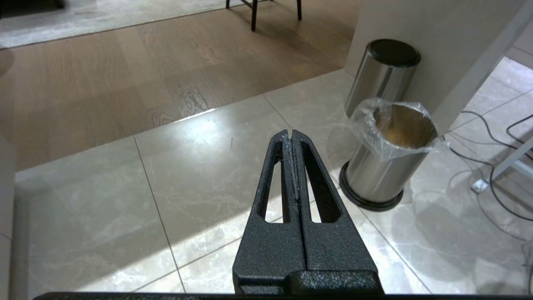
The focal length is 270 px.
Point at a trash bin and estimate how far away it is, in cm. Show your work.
Location: (391, 58)
Edge pixels: (357, 73), (405, 90)
Size in pixels = sqrt((405 - 357)^2 + (90 - 73)^2) = 51 px
Actual size: about 19.0 cm
Depth = focal length * actual size / size in pixels = 270 * 19.0 / 51 = 100.6 cm
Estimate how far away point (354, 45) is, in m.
1.337
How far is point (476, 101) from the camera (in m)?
1.274
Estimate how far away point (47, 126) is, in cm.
111.2
